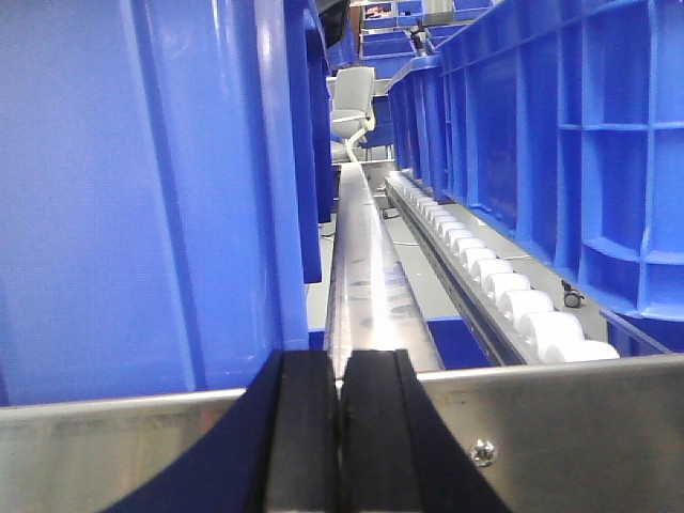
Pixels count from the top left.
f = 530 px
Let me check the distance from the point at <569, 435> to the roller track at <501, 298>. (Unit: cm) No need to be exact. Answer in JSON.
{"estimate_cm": 15}
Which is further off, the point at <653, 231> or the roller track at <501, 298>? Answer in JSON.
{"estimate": "roller track at <501, 298>"}
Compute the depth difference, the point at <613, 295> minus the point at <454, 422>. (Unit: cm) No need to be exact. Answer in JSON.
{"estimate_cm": 5}
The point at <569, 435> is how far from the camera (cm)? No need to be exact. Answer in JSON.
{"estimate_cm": 19}
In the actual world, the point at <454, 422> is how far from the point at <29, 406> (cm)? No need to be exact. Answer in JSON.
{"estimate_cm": 16}
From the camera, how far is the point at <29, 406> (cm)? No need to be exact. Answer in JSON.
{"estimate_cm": 20}
